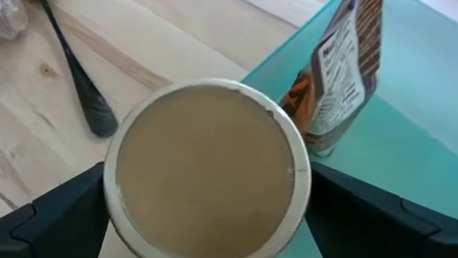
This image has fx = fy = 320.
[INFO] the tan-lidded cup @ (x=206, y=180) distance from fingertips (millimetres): 19
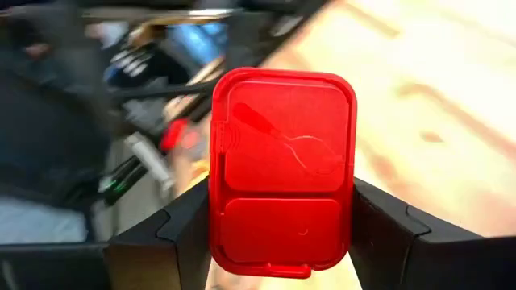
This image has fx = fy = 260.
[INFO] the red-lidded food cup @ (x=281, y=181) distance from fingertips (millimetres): 25
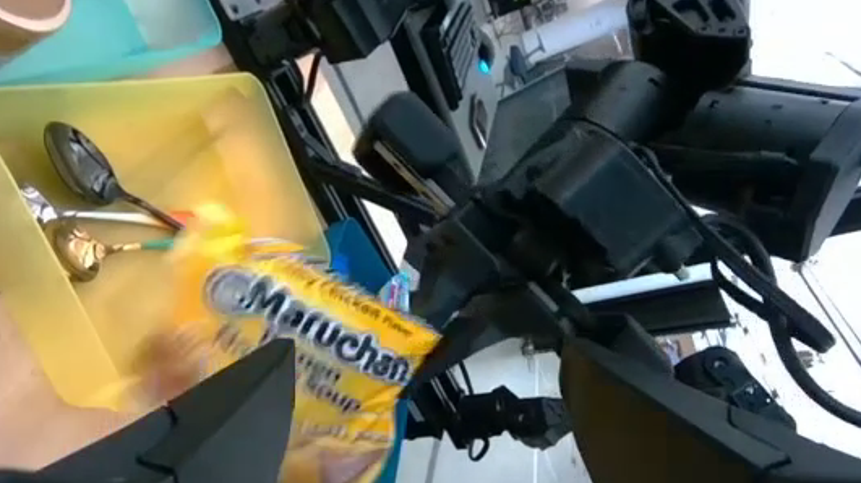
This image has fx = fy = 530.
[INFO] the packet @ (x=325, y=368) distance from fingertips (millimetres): 125
